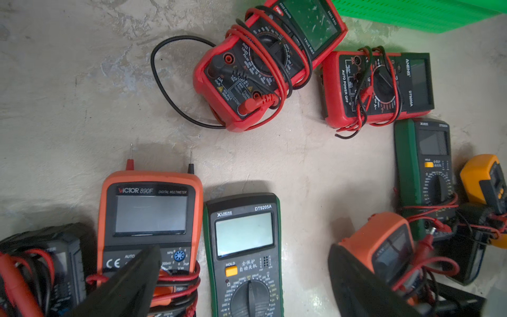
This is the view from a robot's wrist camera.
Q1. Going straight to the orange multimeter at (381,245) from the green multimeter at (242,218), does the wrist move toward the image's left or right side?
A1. Right

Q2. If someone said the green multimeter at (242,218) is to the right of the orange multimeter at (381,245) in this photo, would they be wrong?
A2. Yes

